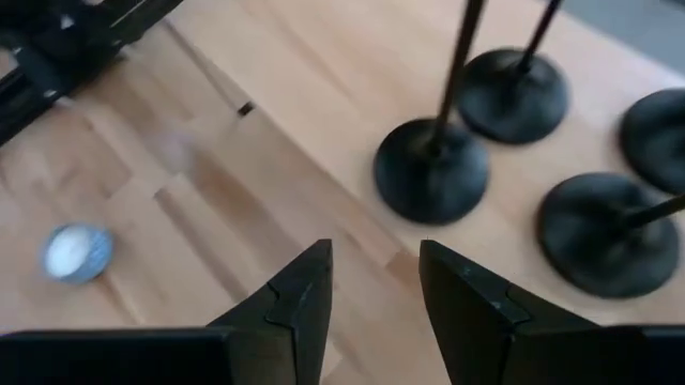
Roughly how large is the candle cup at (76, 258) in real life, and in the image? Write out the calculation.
Physical size ~ 6.1 cm
Opposite edges: (73, 282), (82, 223)
Size in the image = sqrt((82 - 73)**2 + (282 - 223)**2) = 60 px
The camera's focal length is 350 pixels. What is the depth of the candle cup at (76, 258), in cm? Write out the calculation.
Distance = focal length * physical size / size in the image = 350 * 6.1 / 60 = 35.6 cm
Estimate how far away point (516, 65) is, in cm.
21.3
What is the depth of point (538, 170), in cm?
20.6
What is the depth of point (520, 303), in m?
0.065
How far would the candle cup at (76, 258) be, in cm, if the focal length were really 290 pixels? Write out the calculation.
Distance = focal length * physical size / size in the image = 290 * 6.1 / 60 = 29.5 cm
